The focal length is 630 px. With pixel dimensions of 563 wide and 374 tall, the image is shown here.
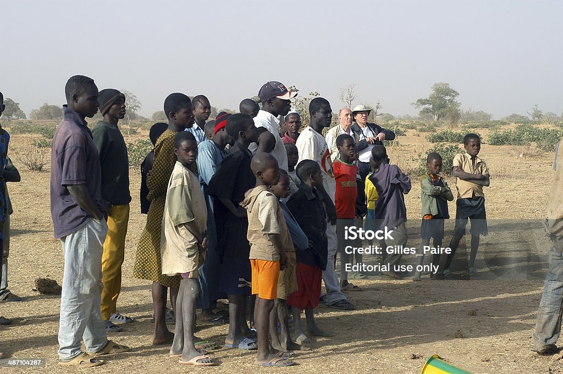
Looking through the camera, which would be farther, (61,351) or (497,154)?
(497,154)

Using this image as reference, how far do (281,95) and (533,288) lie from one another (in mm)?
3551

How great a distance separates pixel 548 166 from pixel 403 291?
11.8m

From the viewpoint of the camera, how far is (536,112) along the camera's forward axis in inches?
2162

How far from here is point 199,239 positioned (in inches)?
172

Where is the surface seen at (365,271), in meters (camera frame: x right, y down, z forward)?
(1.00, 0.99, 7.41)

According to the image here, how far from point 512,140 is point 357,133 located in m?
16.2

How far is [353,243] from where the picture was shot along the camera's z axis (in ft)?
23.7

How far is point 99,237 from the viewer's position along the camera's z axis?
4324 millimetres

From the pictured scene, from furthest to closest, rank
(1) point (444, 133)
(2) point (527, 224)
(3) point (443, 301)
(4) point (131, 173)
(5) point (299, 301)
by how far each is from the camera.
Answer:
1. (1) point (444, 133)
2. (4) point (131, 173)
3. (2) point (527, 224)
4. (3) point (443, 301)
5. (5) point (299, 301)

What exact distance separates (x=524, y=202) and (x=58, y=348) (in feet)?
31.1

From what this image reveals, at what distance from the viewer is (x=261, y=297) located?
14.2 ft

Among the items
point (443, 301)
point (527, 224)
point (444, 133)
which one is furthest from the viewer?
point (444, 133)

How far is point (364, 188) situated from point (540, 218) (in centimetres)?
399

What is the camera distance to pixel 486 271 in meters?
7.46

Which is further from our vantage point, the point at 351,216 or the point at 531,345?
the point at 351,216

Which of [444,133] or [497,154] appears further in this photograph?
[444,133]

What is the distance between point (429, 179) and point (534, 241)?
6.46ft

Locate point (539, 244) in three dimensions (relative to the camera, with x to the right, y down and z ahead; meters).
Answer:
(3.31, 0.73, 8.05)

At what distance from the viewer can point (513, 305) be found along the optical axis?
613 centimetres

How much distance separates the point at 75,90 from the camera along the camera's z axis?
14.2 feet

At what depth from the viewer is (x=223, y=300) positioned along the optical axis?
627 cm

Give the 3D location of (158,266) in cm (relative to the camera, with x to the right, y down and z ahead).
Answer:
(-92, 60, 469)
